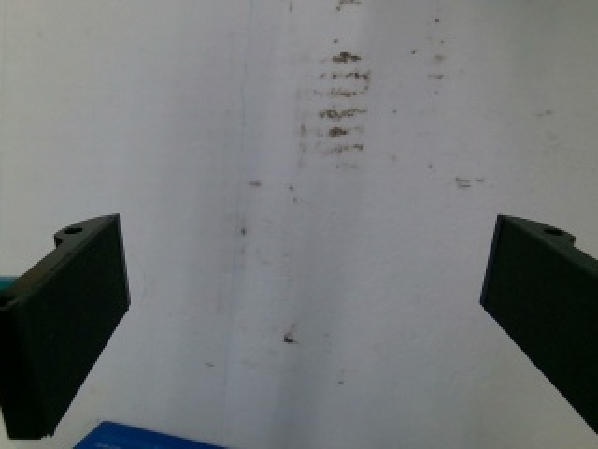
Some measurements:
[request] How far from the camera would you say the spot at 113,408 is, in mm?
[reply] ~281 millimetres
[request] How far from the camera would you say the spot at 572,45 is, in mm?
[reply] ~237 millimetres
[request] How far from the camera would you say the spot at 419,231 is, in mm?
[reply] ~252 millimetres
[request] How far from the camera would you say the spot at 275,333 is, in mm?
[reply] ~265 millimetres
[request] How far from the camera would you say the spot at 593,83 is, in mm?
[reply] ~238 millimetres
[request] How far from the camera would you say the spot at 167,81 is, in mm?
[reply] ~261 millimetres
